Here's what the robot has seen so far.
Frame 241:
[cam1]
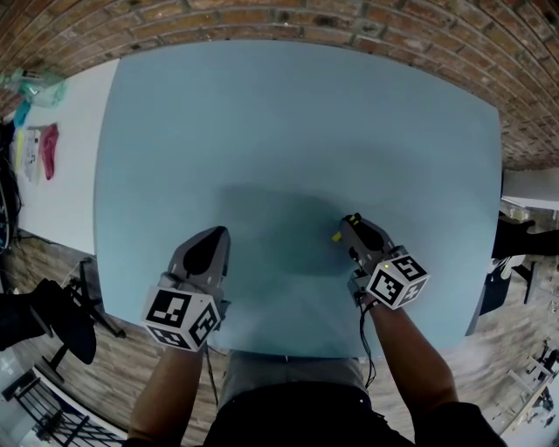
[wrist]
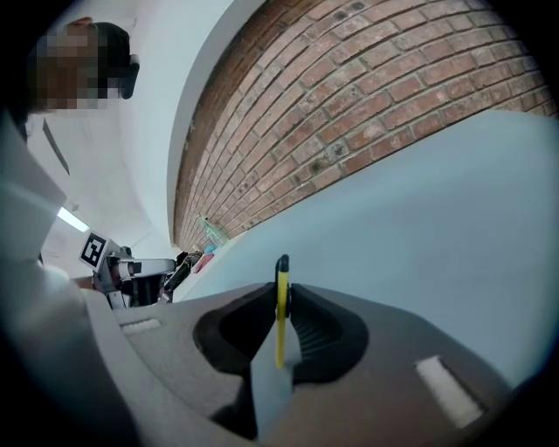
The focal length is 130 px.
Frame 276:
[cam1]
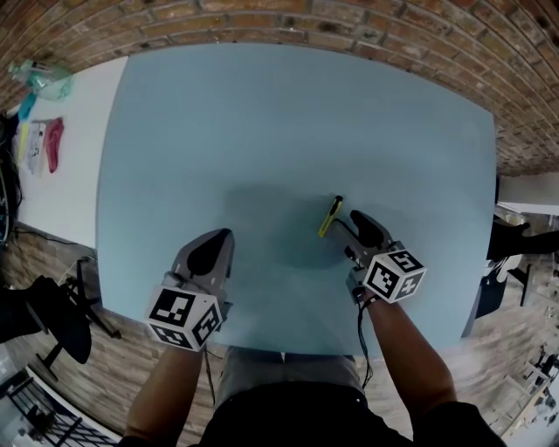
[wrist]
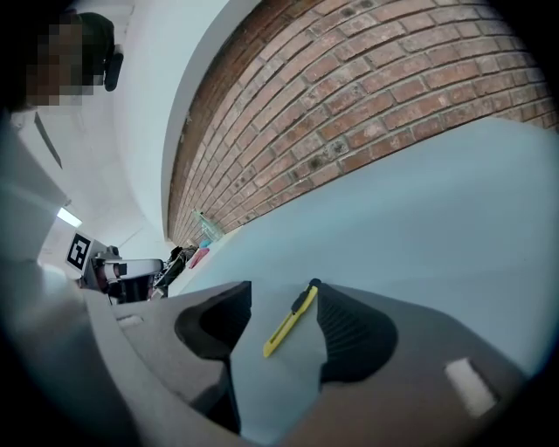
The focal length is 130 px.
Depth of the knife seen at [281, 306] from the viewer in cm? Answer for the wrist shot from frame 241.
9.8
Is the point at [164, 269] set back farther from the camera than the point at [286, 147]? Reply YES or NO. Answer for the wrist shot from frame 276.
YES.
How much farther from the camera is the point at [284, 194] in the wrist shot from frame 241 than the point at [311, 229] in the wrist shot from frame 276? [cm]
28.9
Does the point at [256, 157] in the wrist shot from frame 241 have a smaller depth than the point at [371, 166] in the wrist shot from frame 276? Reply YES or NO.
NO.
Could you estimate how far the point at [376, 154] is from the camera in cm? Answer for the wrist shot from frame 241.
32.2
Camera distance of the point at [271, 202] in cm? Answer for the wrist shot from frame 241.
61.6
